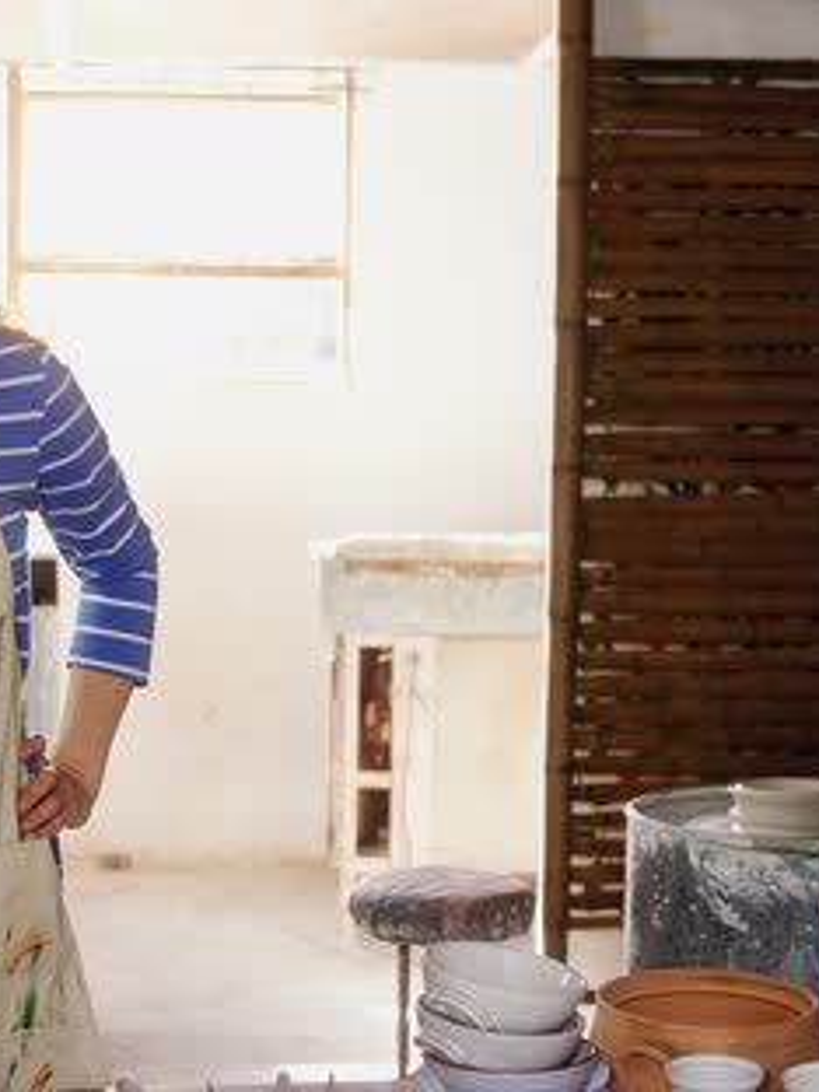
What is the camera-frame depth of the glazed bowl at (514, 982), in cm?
233.2
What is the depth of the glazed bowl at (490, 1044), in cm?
227.5
